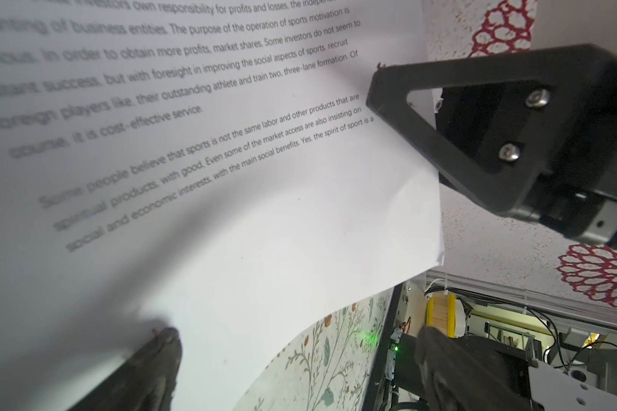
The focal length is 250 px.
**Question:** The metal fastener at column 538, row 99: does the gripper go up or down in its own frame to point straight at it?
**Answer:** up

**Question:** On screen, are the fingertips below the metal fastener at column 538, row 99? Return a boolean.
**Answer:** true

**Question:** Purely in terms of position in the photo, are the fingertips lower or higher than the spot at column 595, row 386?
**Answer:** higher

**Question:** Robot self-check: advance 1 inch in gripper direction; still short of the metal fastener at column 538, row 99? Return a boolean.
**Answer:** true

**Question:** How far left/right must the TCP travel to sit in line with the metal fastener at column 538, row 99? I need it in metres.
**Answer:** right 0.096 metres

